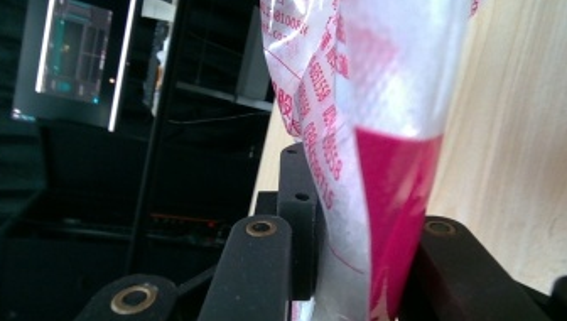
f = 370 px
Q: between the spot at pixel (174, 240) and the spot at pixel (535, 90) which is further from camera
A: the spot at pixel (174, 240)
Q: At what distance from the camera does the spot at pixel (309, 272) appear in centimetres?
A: 8.2 cm
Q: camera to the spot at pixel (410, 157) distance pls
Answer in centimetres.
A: 5.5 cm
